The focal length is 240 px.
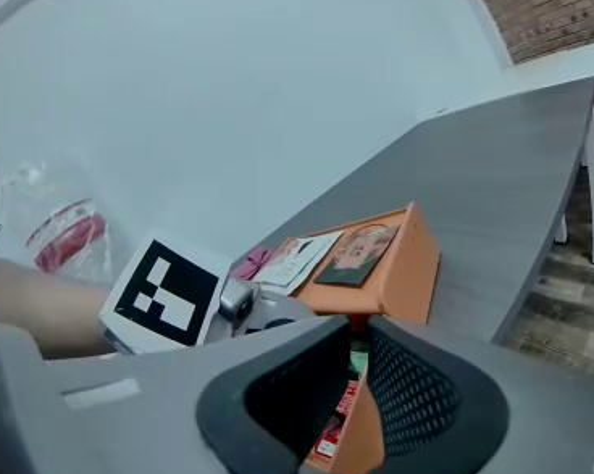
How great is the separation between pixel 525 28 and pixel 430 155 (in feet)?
4.177

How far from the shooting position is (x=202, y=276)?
0.566 ft

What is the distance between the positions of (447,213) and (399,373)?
31.7 centimetres

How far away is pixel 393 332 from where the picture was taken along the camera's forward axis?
0.295 feet

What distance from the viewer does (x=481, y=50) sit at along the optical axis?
865 millimetres

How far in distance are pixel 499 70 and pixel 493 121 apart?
3.129ft

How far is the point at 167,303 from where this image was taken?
0.505 ft

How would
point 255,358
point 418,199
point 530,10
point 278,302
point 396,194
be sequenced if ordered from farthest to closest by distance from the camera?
point 530,10 → point 396,194 → point 418,199 → point 278,302 → point 255,358

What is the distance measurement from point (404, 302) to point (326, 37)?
1021 millimetres

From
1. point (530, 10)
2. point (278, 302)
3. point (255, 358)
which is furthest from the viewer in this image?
point (530, 10)

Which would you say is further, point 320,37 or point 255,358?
point 320,37

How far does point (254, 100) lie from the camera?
0.778m

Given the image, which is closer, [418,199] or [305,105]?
[418,199]

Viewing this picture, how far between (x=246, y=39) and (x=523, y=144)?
915mm

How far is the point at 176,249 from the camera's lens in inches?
6.76

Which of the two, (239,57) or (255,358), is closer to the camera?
(255,358)

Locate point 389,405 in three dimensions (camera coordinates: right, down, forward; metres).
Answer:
(0.034, 0.071, 0.088)

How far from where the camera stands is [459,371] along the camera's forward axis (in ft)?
0.190

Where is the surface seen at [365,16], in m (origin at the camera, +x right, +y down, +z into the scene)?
(0.245, -0.960, 0.787)

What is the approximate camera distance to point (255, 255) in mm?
655

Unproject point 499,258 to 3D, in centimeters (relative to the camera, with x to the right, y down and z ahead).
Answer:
(20.3, 2.9, 19.6)

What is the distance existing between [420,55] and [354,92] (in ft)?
1.535

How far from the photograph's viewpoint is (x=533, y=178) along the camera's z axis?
0.233m
